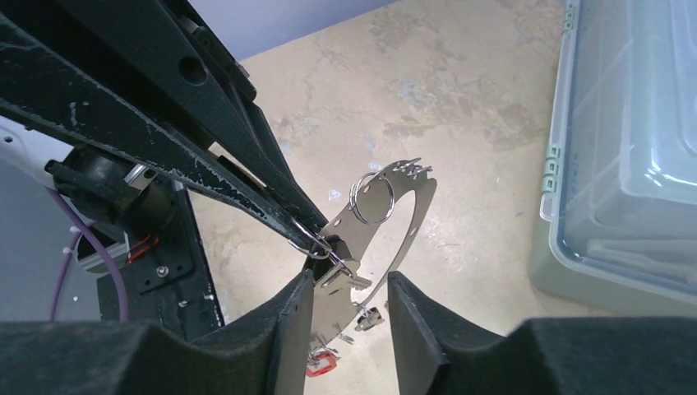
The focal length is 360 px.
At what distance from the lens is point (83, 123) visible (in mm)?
109

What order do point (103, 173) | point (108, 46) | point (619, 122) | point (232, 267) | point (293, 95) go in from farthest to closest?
point (293, 95) → point (232, 267) → point (103, 173) → point (619, 122) → point (108, 46)

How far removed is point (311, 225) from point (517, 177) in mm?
389

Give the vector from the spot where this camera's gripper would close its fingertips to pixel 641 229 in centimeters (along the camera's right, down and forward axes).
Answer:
(19.8, -0.8, 9.4)

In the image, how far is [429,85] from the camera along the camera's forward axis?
56.1cm

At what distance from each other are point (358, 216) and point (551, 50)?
0.58 m

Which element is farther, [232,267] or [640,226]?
[232,267]

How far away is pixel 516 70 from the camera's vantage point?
56.0 centimetres

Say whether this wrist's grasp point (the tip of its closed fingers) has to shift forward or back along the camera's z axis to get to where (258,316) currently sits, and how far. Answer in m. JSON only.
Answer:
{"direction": "back", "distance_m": 0.060}

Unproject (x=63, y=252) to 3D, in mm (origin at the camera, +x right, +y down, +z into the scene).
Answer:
(-379, 65, 458)

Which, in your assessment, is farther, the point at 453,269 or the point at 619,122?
the point at 453,269

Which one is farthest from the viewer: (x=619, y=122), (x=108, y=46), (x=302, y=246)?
(x=619, y=122)

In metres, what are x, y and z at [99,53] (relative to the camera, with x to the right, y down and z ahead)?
(-0.080, -0.046, 0.110)

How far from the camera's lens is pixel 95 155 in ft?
1.15

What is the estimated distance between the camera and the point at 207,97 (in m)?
0.12

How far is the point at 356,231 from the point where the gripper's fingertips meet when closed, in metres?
0.02

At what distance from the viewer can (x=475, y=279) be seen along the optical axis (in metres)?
0.40

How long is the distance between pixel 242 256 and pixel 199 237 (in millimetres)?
71

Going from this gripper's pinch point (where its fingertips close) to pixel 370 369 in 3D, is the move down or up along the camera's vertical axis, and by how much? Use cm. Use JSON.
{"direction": "down", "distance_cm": 14.5}

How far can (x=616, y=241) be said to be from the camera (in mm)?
261

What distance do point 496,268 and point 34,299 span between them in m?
0.56

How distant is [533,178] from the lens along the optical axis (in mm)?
460

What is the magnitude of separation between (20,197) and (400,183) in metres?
0.61

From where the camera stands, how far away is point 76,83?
10.3cm

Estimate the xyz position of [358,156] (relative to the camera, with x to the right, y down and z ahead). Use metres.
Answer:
(0.005, -0.064, 0.503)

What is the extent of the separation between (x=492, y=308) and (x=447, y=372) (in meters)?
0.37

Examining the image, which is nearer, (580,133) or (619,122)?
(619,122)
